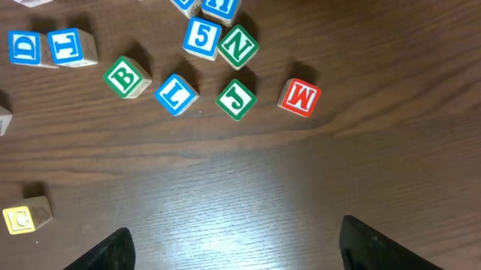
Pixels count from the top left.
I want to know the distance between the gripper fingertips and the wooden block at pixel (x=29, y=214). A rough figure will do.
29 centimeters
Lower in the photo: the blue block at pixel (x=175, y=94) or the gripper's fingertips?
the gripper's fingertips
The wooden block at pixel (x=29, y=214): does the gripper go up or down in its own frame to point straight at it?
down
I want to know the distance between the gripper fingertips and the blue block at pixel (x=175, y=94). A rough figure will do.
19 centimeters
